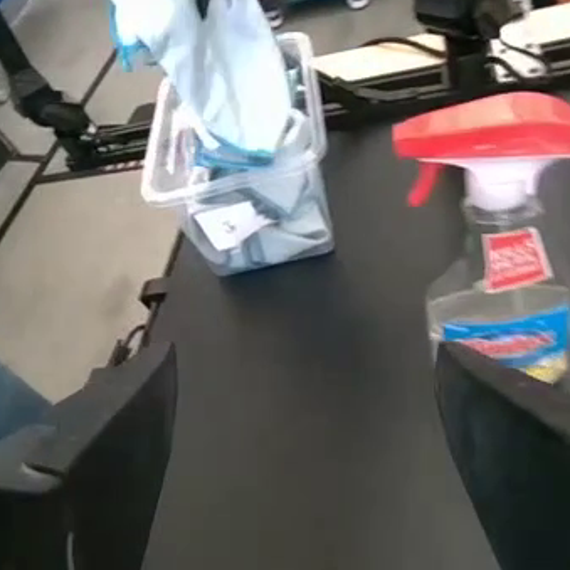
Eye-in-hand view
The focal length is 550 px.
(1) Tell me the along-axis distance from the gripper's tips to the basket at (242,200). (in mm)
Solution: 435 millimetres.
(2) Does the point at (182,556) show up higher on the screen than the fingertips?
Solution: Nope.
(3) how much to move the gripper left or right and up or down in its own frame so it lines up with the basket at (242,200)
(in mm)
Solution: Left: 27 millimetres and down: 69 millimetres.
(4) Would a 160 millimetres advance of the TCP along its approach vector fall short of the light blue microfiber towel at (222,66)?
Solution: Yep.
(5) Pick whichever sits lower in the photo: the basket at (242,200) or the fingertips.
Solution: The fingertips.
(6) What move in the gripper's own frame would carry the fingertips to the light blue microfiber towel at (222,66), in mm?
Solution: Left: 42 millimetres, up: 57 millimetres and forward: 399 millimetres.
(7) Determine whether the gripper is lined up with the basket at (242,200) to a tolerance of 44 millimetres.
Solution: Nope.
